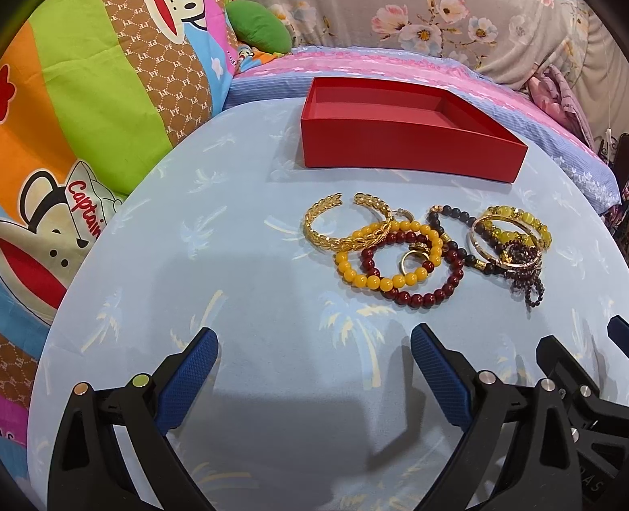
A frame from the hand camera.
* **estimated depth of the surface at (263, 305):** 13cm
* **less depth (the surface at (311, 387) vs the surface at (271, 79)):** The surface at (311, 387)
* **distance camera to the surface at (144, 146):** 25cm
* **the surface at (345, 412) camera range:** 10cm
* **estimated depth of the surface at (301, 152):** 25cm
* **the surface at (203, 369) depth (from camera):** 9cm
